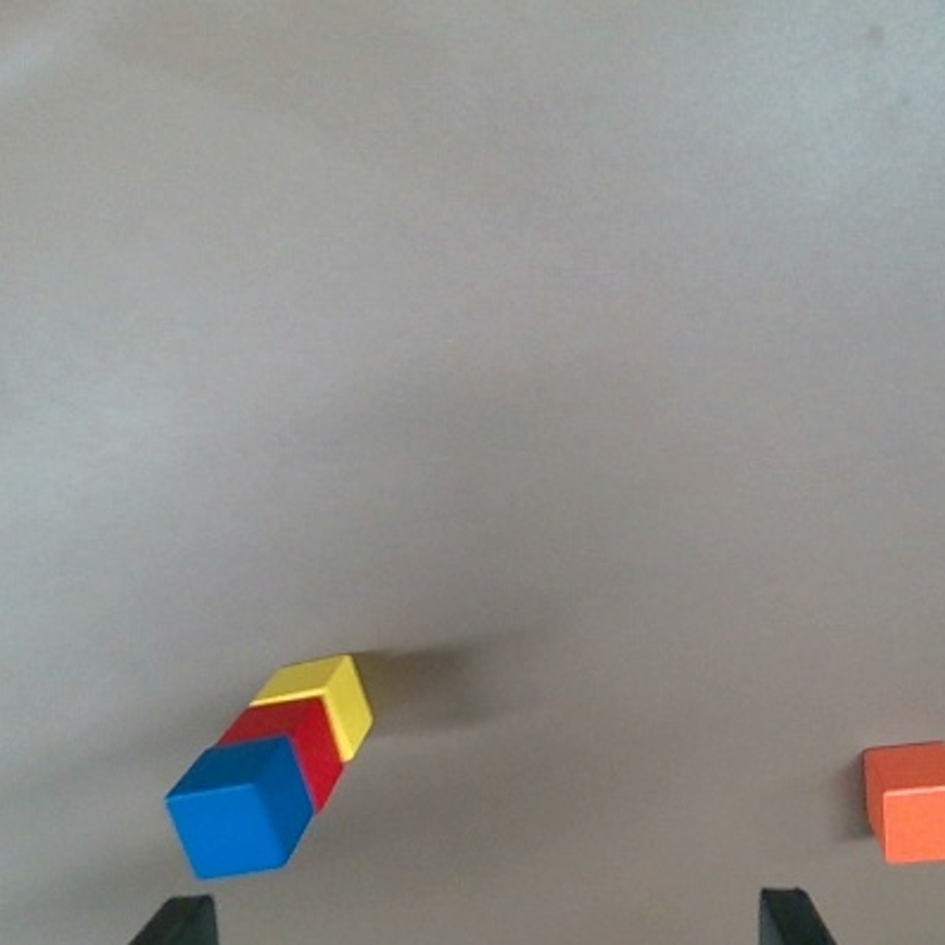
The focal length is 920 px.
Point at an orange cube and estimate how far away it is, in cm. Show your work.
Pixel: (920, 798)
Edge pixels: (915, 743), (925, 859)
Size in the image = √((925 − 915)² + (859 − 743)²) = 116 px
Real size ≈ 6.7 cm
Depth = focal length × real size ÷ size in the image = 920 × 6.7 ÷ 116 = 53.1 cm
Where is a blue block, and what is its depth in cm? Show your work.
Pixel: (240, 806)
Edge pixels: (178, 831), (306, 785)
Size in the image = √((306 − 178)² + (831 − 785)²) = 136 px
Real size ≈ 6.5 cm
Depth = focal length × real size ÷ size in the image = 920 × 6.5 ÷ 136 = 44.0 cm
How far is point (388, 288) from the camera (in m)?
0.498
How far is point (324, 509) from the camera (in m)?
0.542
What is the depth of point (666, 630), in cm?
54.9
